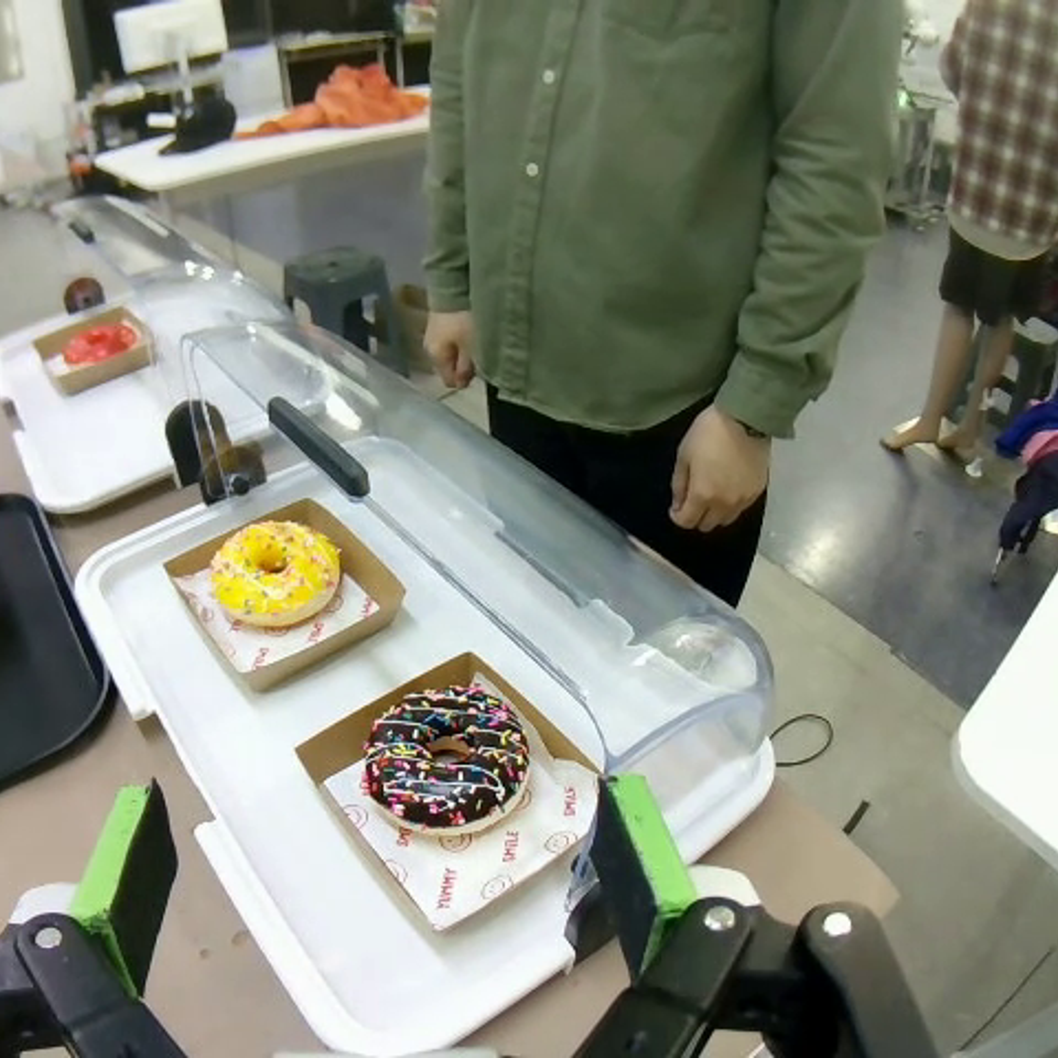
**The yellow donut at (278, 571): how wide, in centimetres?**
9.2 cm.

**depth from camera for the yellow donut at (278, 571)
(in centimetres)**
57.5 cm.

